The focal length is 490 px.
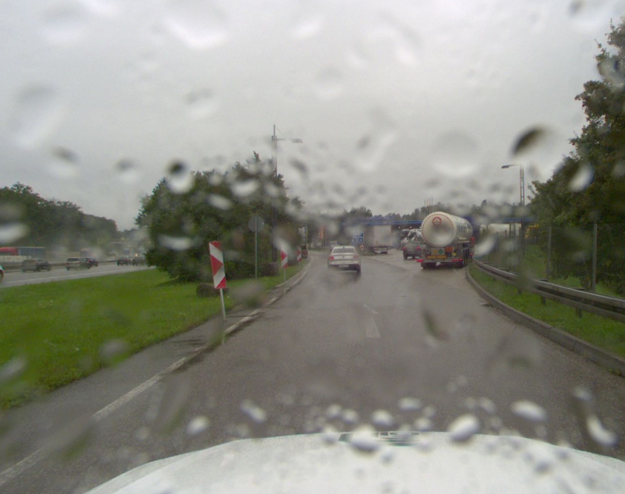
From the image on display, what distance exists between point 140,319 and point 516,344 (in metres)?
7.21

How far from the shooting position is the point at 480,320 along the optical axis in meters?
9.52

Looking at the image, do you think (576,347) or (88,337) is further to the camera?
(88,337)

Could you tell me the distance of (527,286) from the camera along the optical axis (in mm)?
10169

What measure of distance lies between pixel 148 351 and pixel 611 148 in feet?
50.4

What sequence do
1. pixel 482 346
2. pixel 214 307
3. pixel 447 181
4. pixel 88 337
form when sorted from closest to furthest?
pixel 482 346, pixel 88 337, pixel 214 307, pixel 447 181

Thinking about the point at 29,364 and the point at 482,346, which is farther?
the point at 482,346

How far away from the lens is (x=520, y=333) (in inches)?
311

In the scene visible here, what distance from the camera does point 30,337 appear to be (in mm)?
8335

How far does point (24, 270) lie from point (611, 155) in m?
63.3

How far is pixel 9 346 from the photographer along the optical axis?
303 inches

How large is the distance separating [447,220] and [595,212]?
1279cm

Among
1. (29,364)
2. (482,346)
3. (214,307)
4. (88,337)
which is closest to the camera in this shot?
(29,364)

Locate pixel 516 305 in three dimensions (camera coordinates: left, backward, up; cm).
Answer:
(-456, -1040, -128)

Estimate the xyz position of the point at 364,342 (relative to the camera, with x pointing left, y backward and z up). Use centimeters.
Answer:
(-87, -773, -148)

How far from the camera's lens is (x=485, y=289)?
1409 centimetres

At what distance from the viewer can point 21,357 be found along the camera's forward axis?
22.9ft

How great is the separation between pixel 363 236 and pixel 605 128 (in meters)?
56.9

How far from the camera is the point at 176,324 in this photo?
988 centimetres

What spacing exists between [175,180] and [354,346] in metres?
18.4

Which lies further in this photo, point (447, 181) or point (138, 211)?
point (447, 181)

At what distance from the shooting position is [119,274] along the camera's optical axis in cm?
3885

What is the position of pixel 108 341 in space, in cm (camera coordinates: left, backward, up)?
(315, -828, -147)
